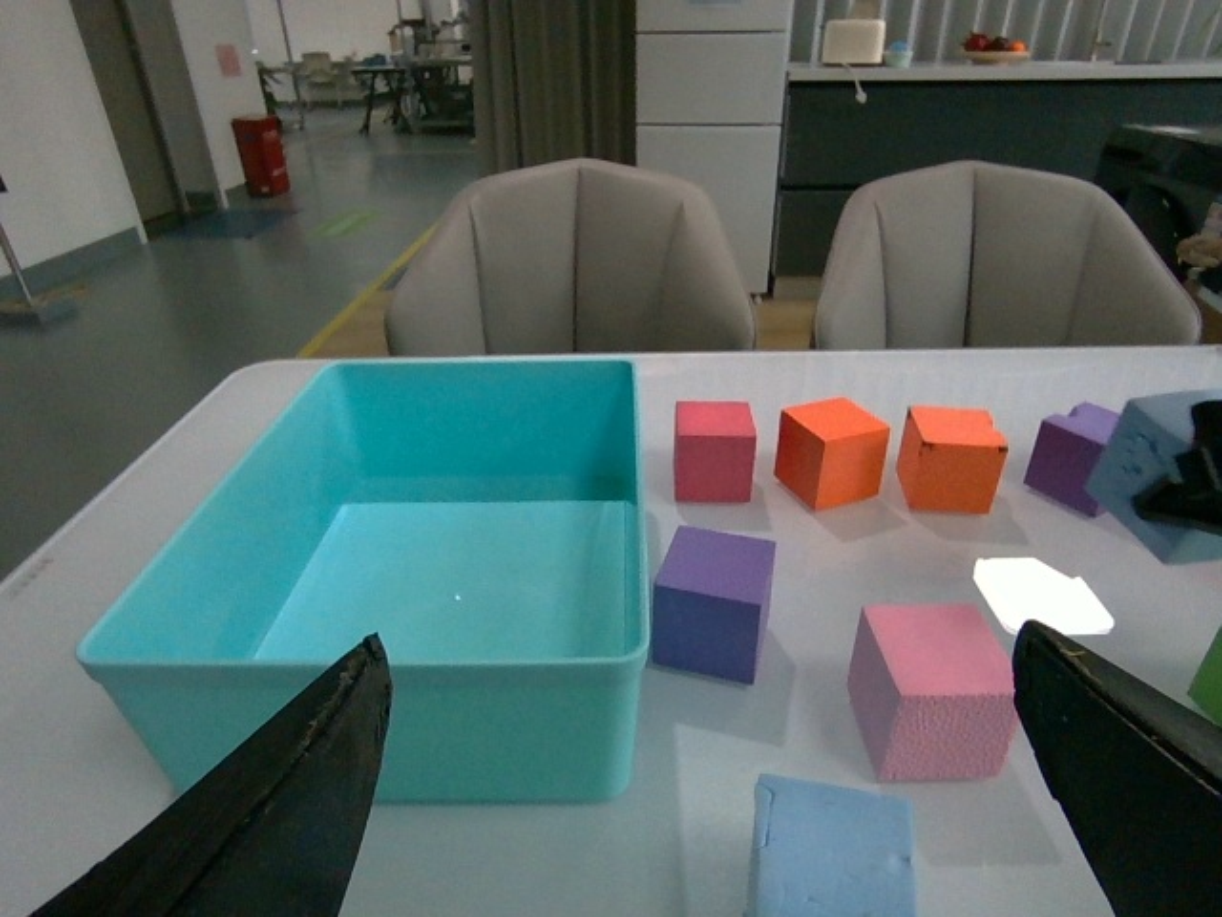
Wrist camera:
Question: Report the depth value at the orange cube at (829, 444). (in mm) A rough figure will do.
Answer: 545mm

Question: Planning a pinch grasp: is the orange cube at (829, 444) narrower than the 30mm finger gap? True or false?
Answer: False

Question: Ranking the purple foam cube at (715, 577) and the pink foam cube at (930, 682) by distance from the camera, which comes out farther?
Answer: The purple foam cube

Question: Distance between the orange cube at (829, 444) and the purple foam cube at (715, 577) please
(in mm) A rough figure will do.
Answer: 187mm

